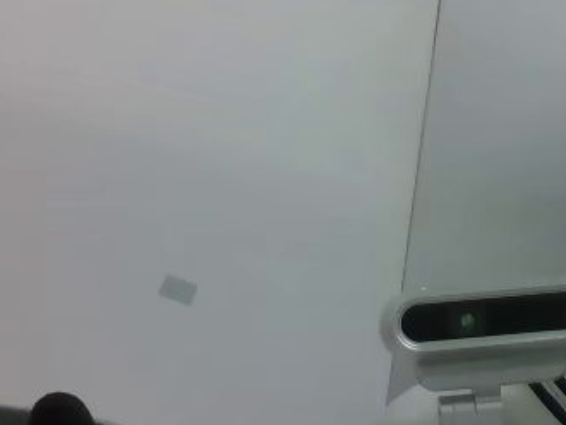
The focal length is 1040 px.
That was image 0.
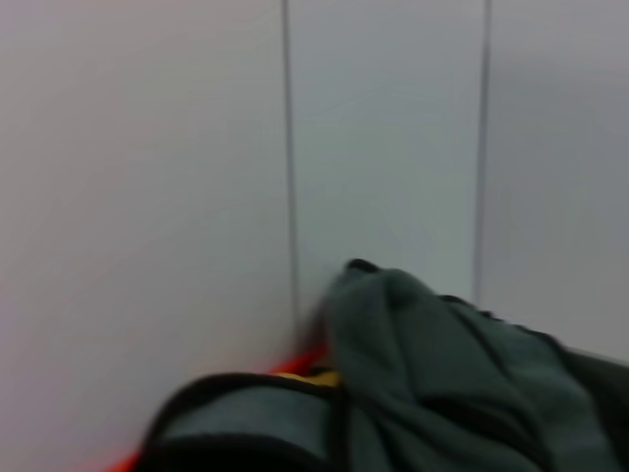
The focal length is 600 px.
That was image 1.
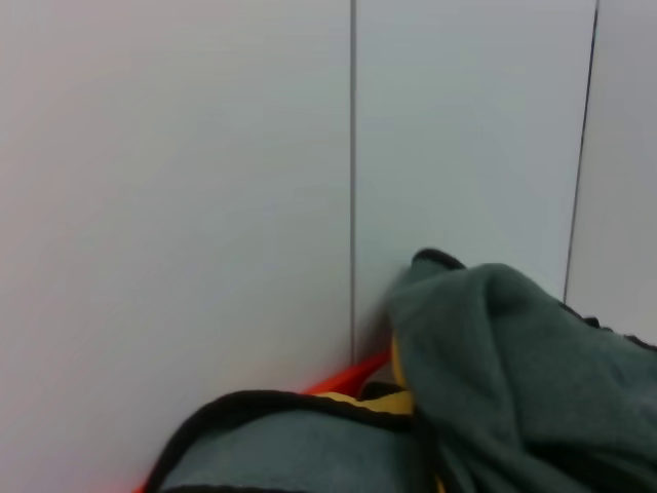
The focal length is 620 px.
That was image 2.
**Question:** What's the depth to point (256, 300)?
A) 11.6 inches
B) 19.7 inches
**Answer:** A

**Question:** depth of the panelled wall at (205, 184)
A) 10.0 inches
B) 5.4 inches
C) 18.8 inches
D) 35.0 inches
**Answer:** A

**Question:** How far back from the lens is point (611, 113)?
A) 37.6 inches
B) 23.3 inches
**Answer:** B

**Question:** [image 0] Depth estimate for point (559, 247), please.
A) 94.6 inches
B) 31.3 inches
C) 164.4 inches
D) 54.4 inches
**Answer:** D

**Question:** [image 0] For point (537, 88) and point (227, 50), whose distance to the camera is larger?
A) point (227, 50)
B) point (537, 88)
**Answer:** B

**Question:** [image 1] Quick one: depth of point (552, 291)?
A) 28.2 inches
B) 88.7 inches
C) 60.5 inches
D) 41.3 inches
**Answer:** A

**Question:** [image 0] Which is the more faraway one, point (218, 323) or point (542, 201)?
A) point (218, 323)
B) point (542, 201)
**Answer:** B

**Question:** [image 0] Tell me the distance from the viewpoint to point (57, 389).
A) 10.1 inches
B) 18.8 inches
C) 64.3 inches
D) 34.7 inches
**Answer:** D

